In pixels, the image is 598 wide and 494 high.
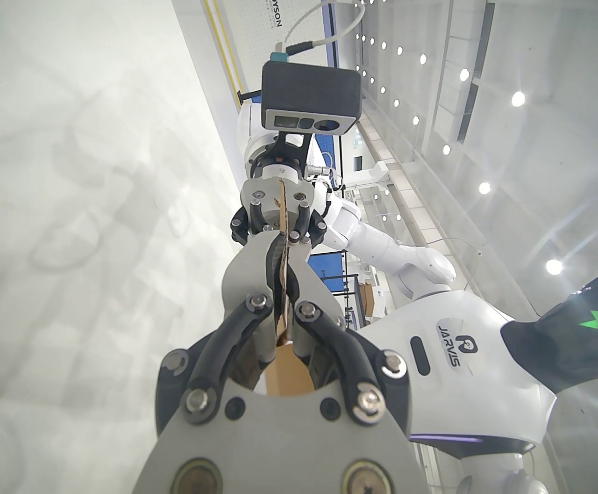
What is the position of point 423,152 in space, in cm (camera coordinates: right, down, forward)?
(328.4, -235.4, 519.7)

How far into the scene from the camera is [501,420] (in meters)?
0.31

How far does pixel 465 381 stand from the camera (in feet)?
1.12

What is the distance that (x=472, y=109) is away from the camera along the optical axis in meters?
3.79

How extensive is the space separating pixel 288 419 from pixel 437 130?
6.18m

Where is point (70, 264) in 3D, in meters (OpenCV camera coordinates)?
(-0.207, 0.013, 0.204)

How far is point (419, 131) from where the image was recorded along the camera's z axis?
5.14m

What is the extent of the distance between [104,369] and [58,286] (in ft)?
0.33

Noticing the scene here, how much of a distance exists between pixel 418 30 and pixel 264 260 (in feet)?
22.35

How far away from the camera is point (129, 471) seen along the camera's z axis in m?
0.23

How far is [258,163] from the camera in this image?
24.5 centimetres

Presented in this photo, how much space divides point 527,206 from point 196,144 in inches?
181.16

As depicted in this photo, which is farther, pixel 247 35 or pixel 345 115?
pixel 247 35

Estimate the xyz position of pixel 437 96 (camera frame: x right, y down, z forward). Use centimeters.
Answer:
(312.0, -317.3, 434.8)

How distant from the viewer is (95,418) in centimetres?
20.3

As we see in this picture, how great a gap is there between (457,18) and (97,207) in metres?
5.93

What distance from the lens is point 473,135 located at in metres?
3.80

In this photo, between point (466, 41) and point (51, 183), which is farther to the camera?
point (466, 41)

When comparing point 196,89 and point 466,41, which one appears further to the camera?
point 466,41

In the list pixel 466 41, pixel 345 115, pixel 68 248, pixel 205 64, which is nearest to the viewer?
pixel 345 115

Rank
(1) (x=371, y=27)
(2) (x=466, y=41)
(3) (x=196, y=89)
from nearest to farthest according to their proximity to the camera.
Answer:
(3) (x=196, y=89)
(2) (x=466, y=41)
(1) (x=371, y=27)

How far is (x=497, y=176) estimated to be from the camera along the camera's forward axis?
137.67 inches

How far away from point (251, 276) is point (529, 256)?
4.80m
